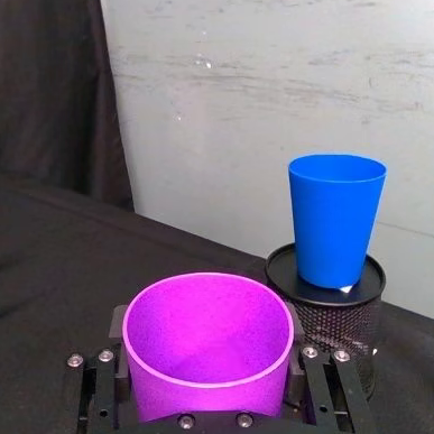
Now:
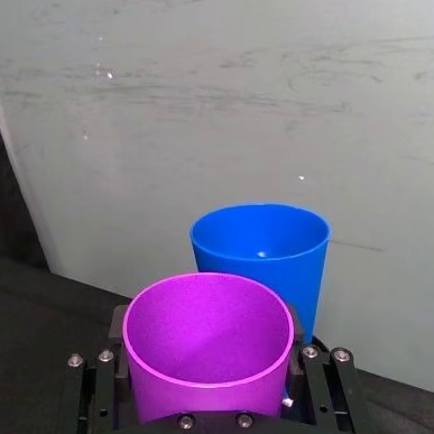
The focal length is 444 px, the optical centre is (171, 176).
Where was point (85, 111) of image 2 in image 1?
[182, 95]
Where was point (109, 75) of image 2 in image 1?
[208, 65]
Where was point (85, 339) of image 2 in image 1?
[182, 264]
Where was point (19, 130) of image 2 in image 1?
[121, 108]
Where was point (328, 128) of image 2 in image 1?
[401, 123]
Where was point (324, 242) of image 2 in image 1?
[382, 173]
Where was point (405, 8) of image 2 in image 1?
out of view
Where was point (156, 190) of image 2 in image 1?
[237, 168]
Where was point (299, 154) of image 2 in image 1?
[372, 145]
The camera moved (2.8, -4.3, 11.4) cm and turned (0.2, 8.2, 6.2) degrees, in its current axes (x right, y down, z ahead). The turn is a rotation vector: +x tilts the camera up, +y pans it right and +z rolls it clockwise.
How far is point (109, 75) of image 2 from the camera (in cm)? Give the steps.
In image 1: (208, 65)
Lens distortion: small
Without the rotation = (208, 65) rotated by (-0.2, -8.2, -6.2) degrees = (132, 67)
Parallax in x = 132 − 109 = 23 px
Pixels from centre = 132 − 171 = -39 px
Depth = (focal length × move right − pixels from centre × move ahead) ÷ parallax = (444 × 2.8 − (-39) × 11.4) ÷ 23 = (1243.2 − (-444.6)) ÷ 23 = 1687.8 ÷ 23 = 73.4 cm
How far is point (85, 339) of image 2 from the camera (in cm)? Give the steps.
In image 1: (182, 264)
Lens distortion: small
Without the rotation = (182, 264) rotated by (-0.2, -8.2, -6.2) degrees = (128, 268)
Parallax in y = 268 − 339 = -71 px
Pixels from centre = 268 − 176 = 92 px
Depth = (focal length × move down − pixels from centre × move ahead) ÷ parallax = (444 × (-4.3) − 92 × 11.4) ÷ (-71) = (-1909.2 − 1048.8) ÷ (-71) = -2958 ÷ (-71) = 41.7 cm
